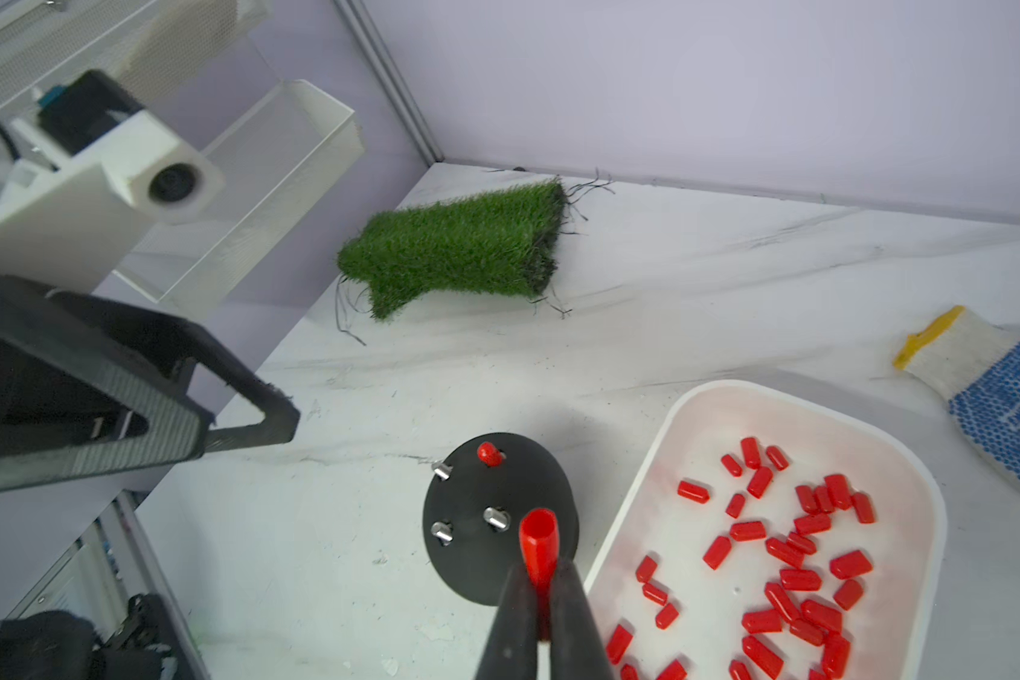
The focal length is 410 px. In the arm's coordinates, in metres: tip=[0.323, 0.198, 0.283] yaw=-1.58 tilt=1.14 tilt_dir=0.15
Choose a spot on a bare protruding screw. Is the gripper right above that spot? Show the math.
Bare protruding screw: at (494, 517)
Going straight down, the gripper lands at: (652, 653)
Gap right in the picture ≈ -0.081 m
Gap up in the picture ≈ 0.063 m
Picture right, in the arm's axes = (cos(yaw), sin(yaw)) = (cos(-1.58), sin(-1.58)) = (-0.009, -1.000)
Picture up, in the arm's axes = (-sin(yaw), cos(yaw)) = (1.000, -0.009)
Move = gap right * picture right + gap up * picture up = -0.081 * (-0.009, -1.000) + 0.063 * (1.000, -0.009) = (0.064, 0.080) m
Target = tip + move = (0.323, 0.198) + (0.064, 0.080) = (0.387, 0.278) m
Length of the move = sqrt(0.064^2 + 0.080^2) = 0.102 m
Lined up (within 0.02 m)? 0.102 >= 0.02, so no
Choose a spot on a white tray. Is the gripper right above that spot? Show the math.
White tray: at (668, 526)
Going straight down, the gripper lands at: (652, 653)
Gap right in the picture ≈ 0.024 m
Gap up in the picture ≈ 0.079 m
Picture right, in the arm's axes = (cos(yaw), sin(yaw)) = (cos(-1.58), sin(-1.58)) = (-0.009, -1.000)
Picture up, in the arm's axes = (-sin(yaw), cos(yaw)) = (1.000, -0.009)
Move = gap right * picture right + gap up * picture up = 0.024 * (-0.009, -1.000) + 0.079 * (1.000, -0.009) = (0.079, -0.025) m
Target = tip + move = (0.323, 0.198) + (0.079, -0.025) = (0.402, 0.173) m
Length of the move = sqrt(0.079^2 + (-0.025)^2) = 0.083 m
Lined up (within 0.02 m)? 0.083 >= 0.02, so no
